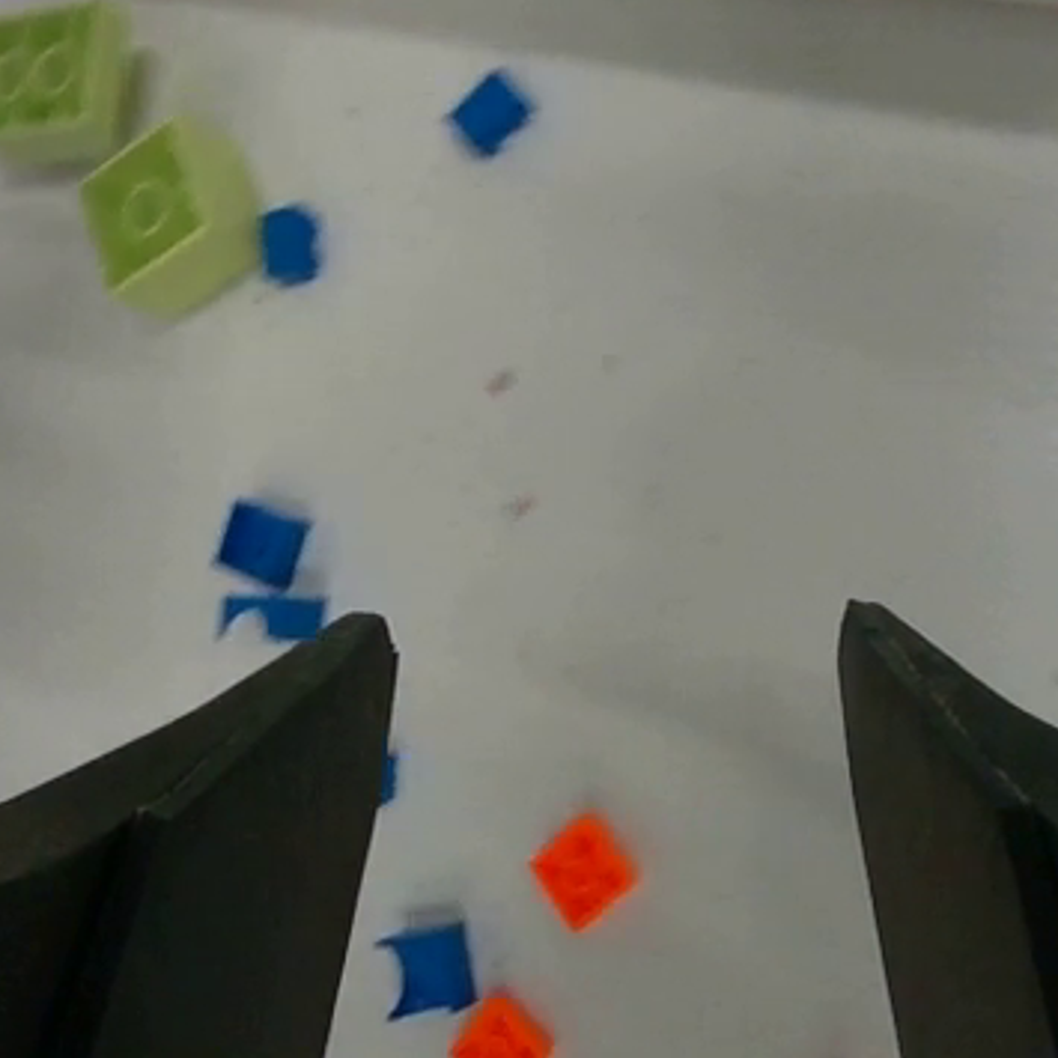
To start with the rightmost of the two items in the image, which should the arm pick up, the small orange brick at 502,1047 or the lime-green brick at 168,207? The small orange brick.
Does dragging the lime-green brick at 168,207 rightward take it away from the middle of the image? No.
Centered and lined up on top of the small orange brick at 502,1047, would the lime-green brick at 168,207 extend past both ends of it? Yes.
